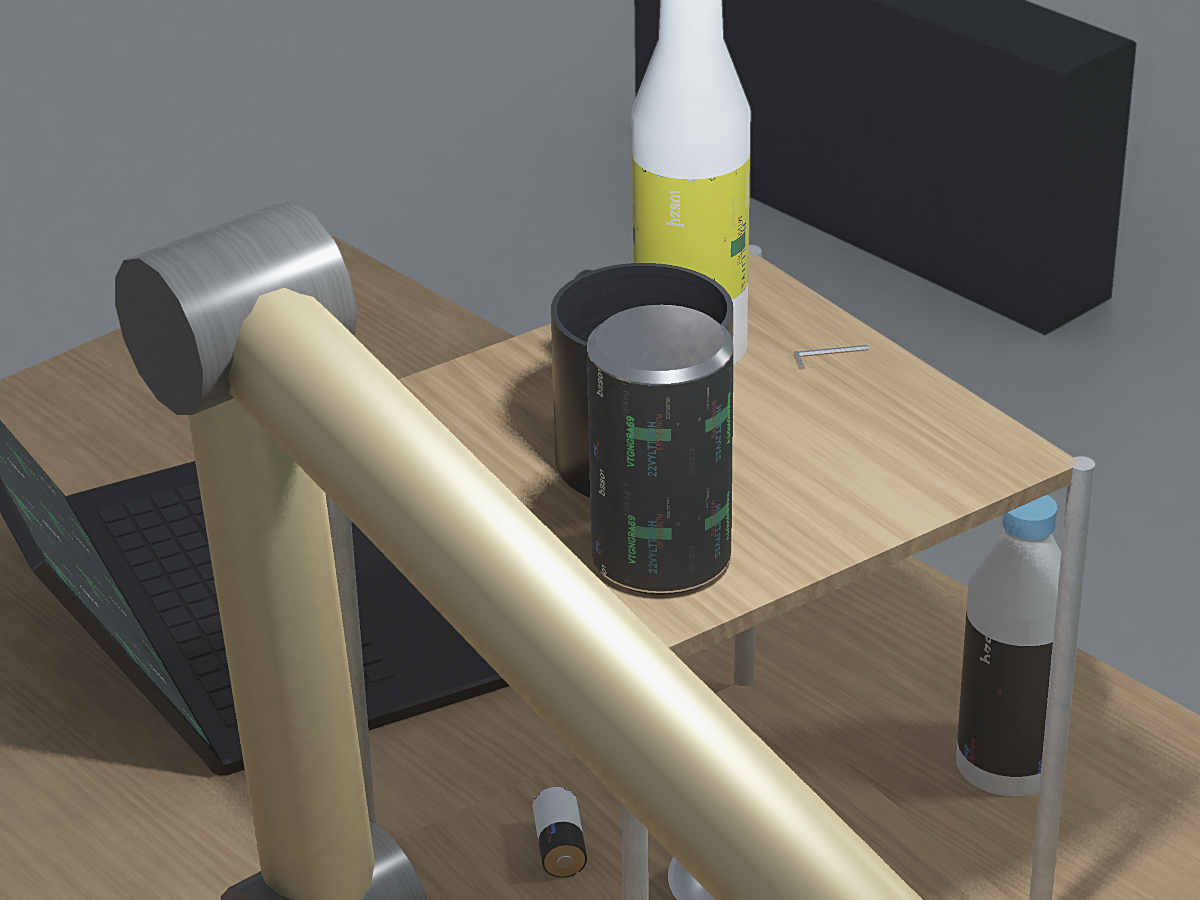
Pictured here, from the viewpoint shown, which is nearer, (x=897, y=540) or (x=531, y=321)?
(x=897, y=540)

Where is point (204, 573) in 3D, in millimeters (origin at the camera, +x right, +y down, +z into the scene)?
(-262, 82, 1808)

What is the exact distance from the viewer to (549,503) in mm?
1332

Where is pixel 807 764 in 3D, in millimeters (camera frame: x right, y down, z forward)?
(125, 189, 1638)

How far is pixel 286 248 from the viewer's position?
3.617ft

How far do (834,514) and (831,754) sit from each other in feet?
1.19

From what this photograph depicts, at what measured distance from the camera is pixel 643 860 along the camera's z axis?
1282 millimetres

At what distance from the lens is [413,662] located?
172.5 cm

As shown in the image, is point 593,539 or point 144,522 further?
point 144,522

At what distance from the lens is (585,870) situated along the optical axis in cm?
156.3

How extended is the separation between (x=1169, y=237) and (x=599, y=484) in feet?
9.63

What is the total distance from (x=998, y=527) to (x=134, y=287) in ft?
7.96

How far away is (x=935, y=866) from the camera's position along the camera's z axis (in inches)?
61.45

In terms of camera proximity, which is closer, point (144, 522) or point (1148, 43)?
point (144, 522)

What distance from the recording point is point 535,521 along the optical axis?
3.391 ft

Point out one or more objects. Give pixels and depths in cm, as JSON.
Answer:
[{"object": "battery", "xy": [559, 832], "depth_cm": 155.2}, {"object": "can", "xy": [660, 448], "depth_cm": 121.8}]

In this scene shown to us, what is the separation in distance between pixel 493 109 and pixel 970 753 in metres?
2.93

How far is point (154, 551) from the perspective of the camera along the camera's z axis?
183.0 cm
